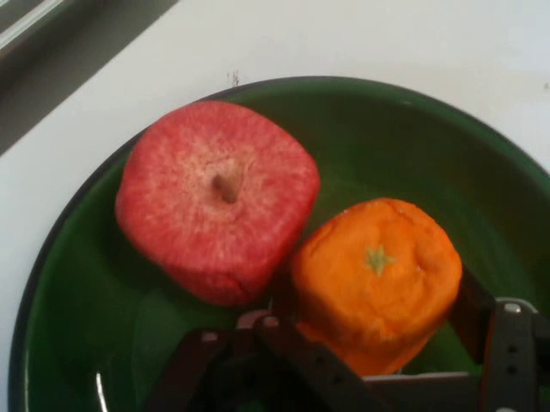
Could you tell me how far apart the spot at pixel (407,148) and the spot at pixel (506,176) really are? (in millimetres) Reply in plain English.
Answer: roughly 43mm
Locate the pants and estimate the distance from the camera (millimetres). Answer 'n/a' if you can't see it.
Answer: n/a
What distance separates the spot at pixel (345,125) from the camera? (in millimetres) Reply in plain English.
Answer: It's roughly 240mm from the lens.
